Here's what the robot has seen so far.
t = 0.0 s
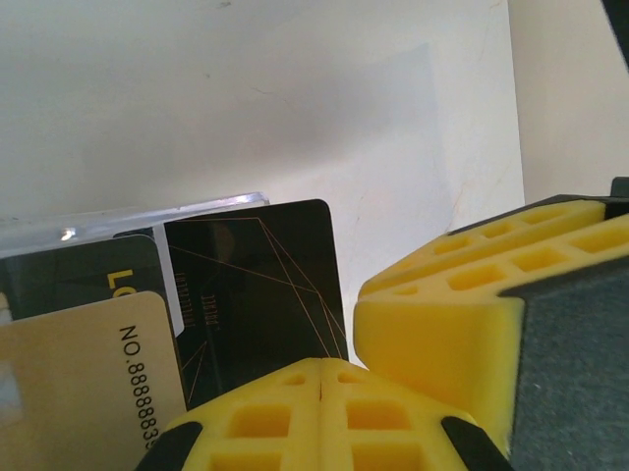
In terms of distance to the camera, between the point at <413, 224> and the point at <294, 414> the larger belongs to the point at <413, 224>.
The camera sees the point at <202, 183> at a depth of 0.142 m.
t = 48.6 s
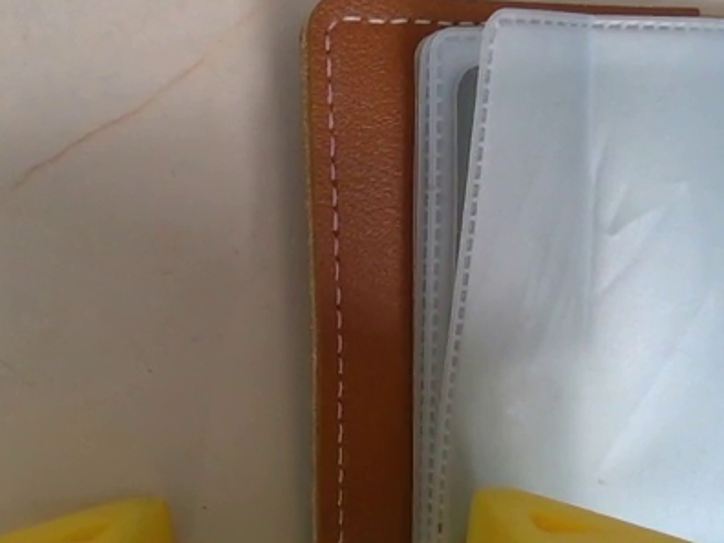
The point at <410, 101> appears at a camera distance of 0.086 m.
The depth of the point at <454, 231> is 0.088 m.
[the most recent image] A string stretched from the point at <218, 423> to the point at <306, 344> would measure 0.015 m.
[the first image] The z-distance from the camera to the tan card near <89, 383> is 0.072 m.
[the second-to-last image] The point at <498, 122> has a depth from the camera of 0.386 m.
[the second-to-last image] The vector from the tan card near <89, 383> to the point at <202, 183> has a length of 0.084 m.
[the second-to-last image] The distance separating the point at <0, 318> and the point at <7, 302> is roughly 0.003 m.
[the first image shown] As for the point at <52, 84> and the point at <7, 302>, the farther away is the point at <52, 84>.
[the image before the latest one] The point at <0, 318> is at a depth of 0.067 m.
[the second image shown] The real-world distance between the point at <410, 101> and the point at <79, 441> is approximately 0.057 m.
